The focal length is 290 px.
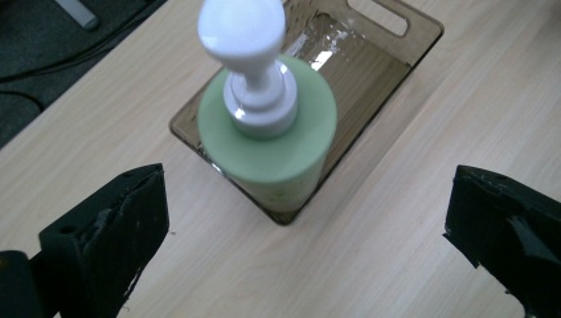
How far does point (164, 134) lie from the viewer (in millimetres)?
365

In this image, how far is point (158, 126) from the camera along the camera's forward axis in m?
0.369

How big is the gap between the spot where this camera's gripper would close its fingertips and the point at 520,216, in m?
0.066

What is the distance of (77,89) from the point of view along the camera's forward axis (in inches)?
15.37

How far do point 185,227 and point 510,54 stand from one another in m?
0.458

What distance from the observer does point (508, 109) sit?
0.345 meters

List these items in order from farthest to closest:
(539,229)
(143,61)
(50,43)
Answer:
(50,43), (143,61), (539,229)

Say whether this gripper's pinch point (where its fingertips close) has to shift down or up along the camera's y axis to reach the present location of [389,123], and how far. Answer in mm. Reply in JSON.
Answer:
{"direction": "up", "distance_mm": 50}

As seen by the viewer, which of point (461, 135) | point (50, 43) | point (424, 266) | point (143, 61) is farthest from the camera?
point (50, 43)

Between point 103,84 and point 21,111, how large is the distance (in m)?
1.051

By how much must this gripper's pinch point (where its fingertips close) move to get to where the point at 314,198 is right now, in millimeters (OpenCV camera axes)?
(29, 37, 219)

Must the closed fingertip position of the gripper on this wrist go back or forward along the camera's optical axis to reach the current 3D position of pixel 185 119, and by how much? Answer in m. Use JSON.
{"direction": "forward", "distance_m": 0.178}

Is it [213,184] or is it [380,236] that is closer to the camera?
[380,236]

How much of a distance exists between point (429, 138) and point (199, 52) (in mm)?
318

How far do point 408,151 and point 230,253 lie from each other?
0.779ft

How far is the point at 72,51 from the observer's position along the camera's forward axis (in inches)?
45.61

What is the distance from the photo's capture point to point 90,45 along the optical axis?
45.50 inches

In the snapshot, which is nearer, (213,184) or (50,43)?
(213,184)

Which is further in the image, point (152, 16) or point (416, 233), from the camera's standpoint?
point (152, 16)

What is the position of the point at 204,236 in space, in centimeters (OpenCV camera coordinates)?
(-8.8, 8.9, 33.0)

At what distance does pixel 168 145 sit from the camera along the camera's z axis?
36.1 centimetres

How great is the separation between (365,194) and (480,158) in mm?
141

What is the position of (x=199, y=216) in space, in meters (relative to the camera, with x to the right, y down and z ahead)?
(-0.096, 0.067, 0.336)

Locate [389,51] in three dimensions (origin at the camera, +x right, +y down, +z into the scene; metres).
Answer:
(0.140, -0.139, 0.368)

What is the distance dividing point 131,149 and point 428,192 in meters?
0.363

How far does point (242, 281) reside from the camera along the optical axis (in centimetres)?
31.5

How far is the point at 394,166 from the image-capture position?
33.6cm
